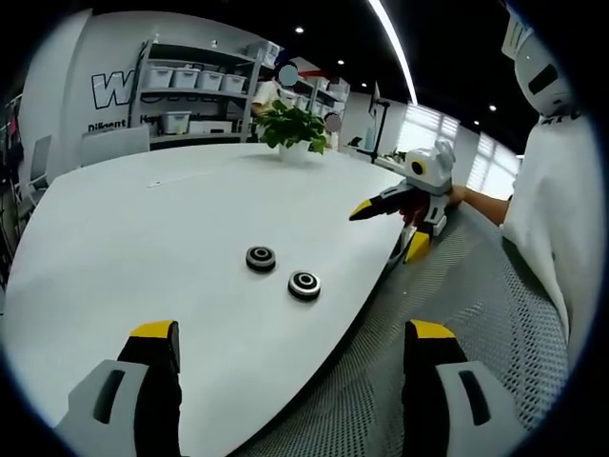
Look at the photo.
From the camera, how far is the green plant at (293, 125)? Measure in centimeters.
81.8 centimeters
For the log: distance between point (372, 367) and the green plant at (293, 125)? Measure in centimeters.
90.8 centimeters
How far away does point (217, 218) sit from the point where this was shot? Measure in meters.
0.377 meters
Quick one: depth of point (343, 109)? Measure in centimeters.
427.9 centimeters
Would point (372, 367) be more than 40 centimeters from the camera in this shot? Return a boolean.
false
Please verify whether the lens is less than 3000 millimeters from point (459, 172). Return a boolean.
false
